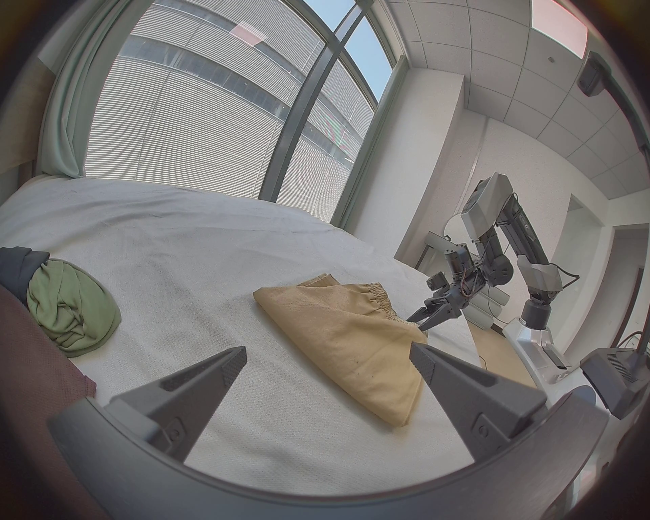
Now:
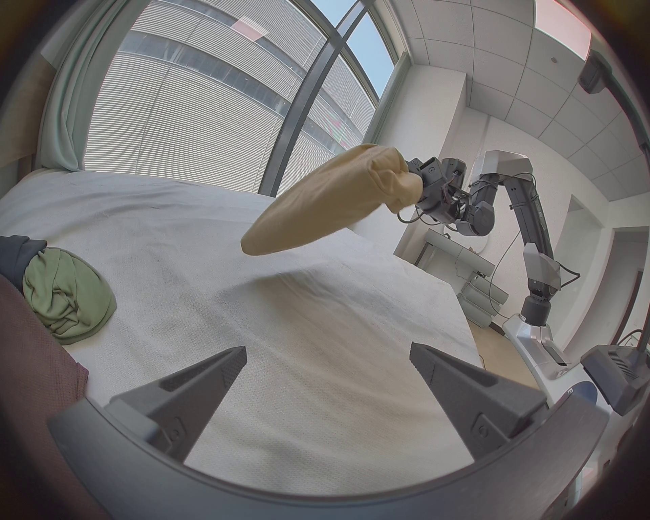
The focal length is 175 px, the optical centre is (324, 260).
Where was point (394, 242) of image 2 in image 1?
[394, 245]
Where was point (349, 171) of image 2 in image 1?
moved
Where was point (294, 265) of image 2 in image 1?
[295, 273]
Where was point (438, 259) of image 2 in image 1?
[438, 262]
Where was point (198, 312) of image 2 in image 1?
[202, 323]
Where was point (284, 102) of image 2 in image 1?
[284, 107]
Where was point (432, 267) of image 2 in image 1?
[432, 270]
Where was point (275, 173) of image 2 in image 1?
[275, 178]
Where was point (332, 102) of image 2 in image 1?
[332, 106]
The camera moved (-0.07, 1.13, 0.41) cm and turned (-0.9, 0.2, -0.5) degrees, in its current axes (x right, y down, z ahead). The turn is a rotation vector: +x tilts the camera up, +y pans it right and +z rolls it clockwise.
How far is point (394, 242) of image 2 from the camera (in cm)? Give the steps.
Same point in image 1: (394, 245)
Lens distortion: small
With the camera's turn undone = (394, 245) rotated by (0.9, -0.2, 0.5) degrees = (394, 243)
Parallax in y = 243 - 242 = 1 px, too small to triangulate
Estimated depth ~ 197.9 cm
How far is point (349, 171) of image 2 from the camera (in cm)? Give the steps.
Same point in image 1: it moved, so can't triangulate
Estimated depth ~ 15.5 cm
